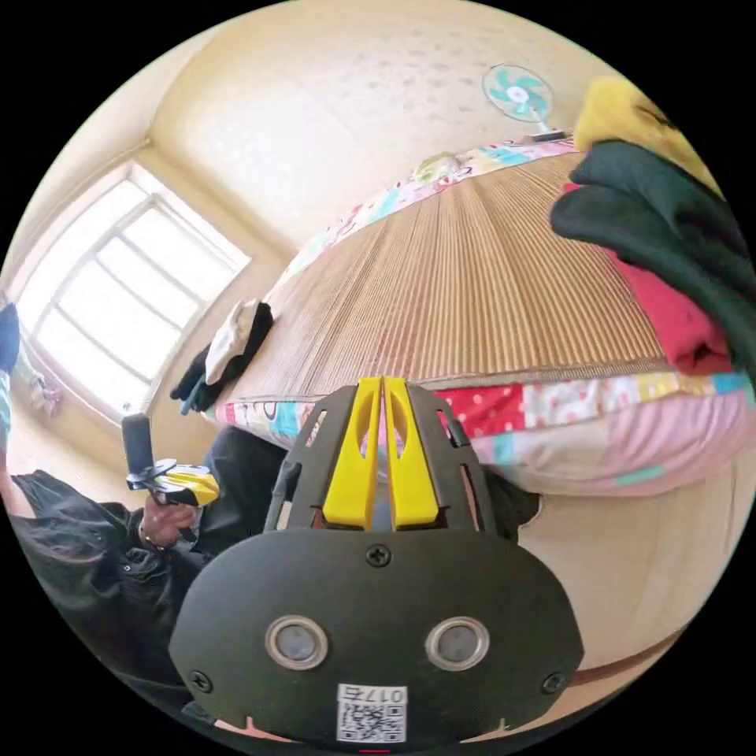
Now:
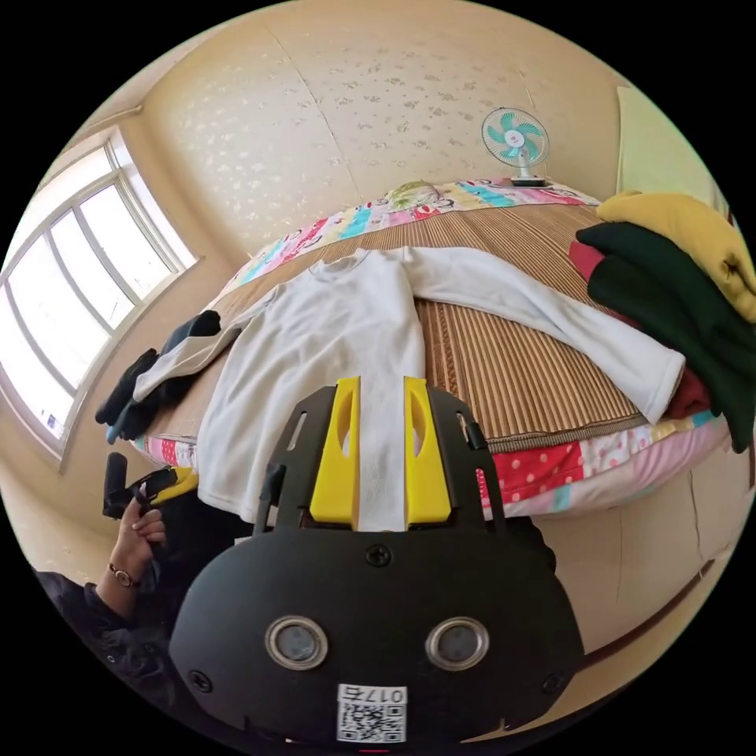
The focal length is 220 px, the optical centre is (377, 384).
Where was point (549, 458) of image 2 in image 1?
[484, 399]
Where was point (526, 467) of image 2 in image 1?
[459, 407]
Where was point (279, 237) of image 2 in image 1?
[322, 228]
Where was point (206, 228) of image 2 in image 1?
[254, 230]
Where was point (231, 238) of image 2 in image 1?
[278, 235]
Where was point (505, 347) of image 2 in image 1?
[466, 300]
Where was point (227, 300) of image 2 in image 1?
[279, 292]
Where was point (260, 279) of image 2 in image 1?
[305, 269]
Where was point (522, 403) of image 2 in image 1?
[465, 348]
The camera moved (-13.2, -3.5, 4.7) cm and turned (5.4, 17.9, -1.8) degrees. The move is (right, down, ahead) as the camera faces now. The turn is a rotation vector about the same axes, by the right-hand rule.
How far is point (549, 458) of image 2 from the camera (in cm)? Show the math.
In image 1: (484, 399)
Lens distortion: too large to triangulate
Depth ≈ 17.1 cm
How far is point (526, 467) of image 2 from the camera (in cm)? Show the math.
In image 1: (459, 407)
Lens distortion: too large to triangulate
Depth ≈ 17.8 cm
